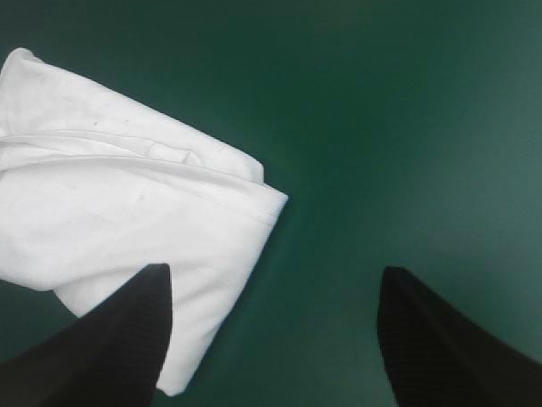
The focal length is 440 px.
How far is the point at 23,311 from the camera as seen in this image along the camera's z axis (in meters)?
0.36

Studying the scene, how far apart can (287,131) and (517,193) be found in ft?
0.46

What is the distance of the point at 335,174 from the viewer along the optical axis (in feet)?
0.92

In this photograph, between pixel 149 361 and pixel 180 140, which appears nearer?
pixel 149 361

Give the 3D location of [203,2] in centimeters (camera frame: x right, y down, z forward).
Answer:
(-5.3, -15.8, 33.9)

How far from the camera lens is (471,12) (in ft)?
0.85

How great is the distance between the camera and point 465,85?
256mm

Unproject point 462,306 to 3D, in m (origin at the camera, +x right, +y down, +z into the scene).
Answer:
(0.103, 0.056, 0.243)

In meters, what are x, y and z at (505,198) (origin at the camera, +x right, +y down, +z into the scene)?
(0.127, -0.003, 0.241)

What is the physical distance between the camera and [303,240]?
0.28 metres

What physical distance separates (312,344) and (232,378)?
0.06 meters

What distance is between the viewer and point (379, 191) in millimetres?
267

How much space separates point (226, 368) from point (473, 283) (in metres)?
0.16

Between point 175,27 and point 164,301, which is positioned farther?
point 175,27

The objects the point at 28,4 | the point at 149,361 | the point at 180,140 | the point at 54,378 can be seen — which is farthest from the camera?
the point at 28,4

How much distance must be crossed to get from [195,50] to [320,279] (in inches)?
7.76

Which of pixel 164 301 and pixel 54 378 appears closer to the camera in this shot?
pixel 54 378

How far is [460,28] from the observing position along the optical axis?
26.2 centimetres

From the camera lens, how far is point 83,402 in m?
0.07

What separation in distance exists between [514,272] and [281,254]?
0.13 meters

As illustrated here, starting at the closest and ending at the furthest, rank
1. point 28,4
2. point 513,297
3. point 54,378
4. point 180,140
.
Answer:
point 54,378 < point 513,297 < point 180,140 < point 28,4

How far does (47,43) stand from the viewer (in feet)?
1.31

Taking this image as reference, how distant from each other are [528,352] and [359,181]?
0.407ft
